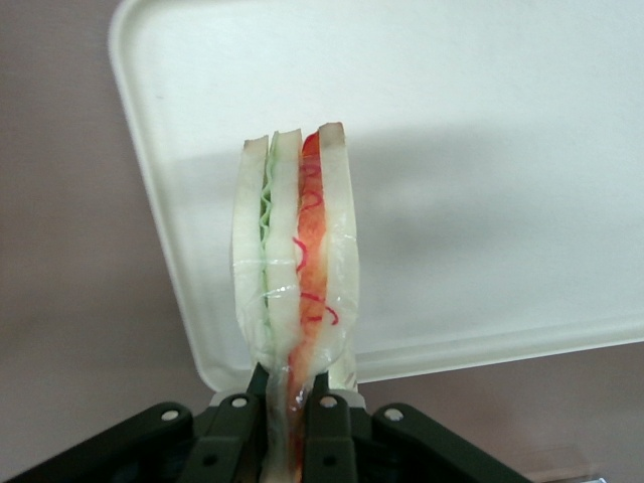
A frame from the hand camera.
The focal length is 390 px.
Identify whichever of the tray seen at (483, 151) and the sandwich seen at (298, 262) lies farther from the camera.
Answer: Between the tray seen at (483, 151) and the sandwich seen at (298, 262), the more distant from the lens is the tray.
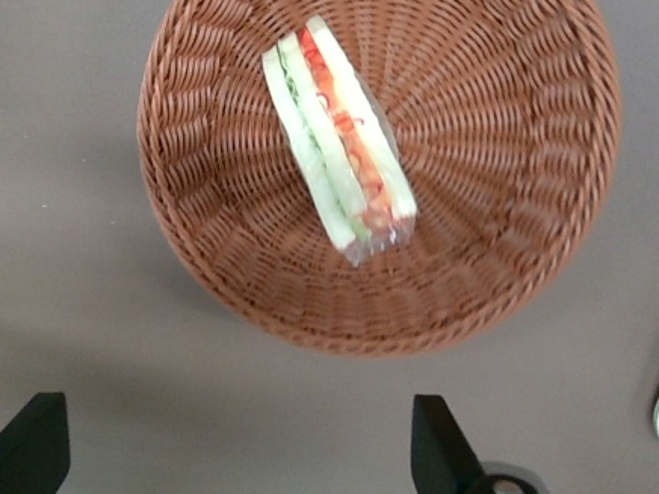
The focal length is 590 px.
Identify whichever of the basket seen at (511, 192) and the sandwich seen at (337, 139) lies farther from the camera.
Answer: Between the basket seen at (511, 192) and the sandwich seen at (337, 139), the more distant from the lens is the basket.
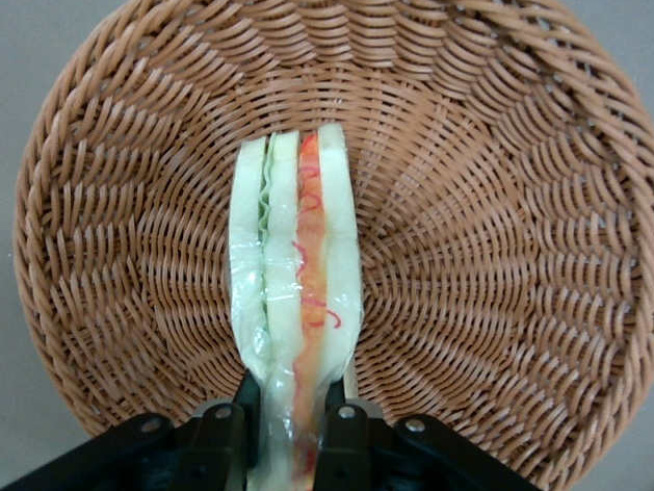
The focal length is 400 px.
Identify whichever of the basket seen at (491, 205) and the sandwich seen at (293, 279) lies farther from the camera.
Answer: Between the basket seen at (491, 205) and the sandwich seen at (293, 279), the more distant from the lens is the basket.
